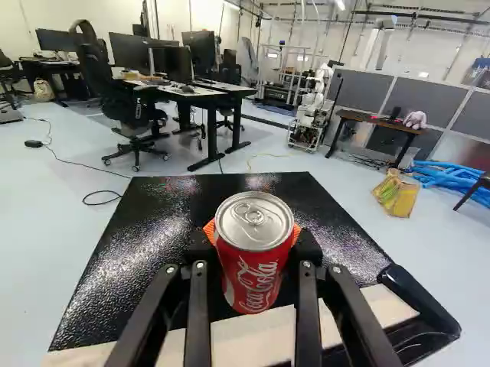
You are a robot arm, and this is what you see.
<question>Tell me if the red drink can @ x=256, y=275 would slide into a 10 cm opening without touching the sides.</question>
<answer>Yes</answer>
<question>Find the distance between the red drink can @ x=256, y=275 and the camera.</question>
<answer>13.3 cm</answer>
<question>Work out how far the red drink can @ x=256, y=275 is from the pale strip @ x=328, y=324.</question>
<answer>16.1 cm</answer>
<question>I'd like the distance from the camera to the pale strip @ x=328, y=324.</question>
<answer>22.0 cm</answer>
